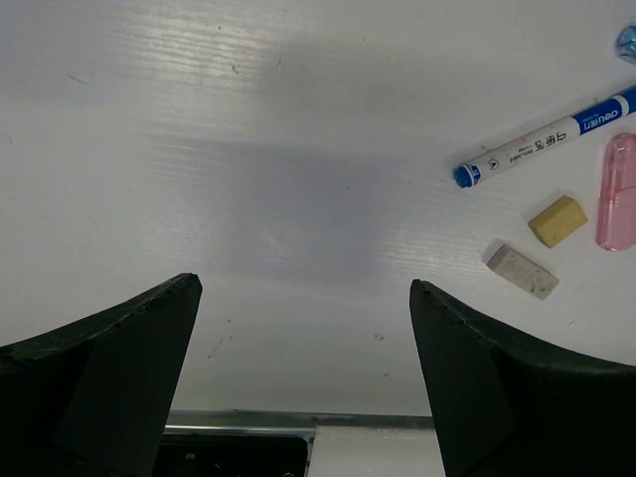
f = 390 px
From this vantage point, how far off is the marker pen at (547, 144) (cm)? Roughly 24.7 centimetres.
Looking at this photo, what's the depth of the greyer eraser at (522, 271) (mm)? I'd estimate 286 millimetres.
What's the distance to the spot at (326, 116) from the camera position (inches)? Around 9.5 inches.
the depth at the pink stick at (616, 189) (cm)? 26.9 centimetres.
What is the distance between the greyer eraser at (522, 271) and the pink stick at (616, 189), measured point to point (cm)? approx 8.4 centimetres
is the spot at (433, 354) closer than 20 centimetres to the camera yes
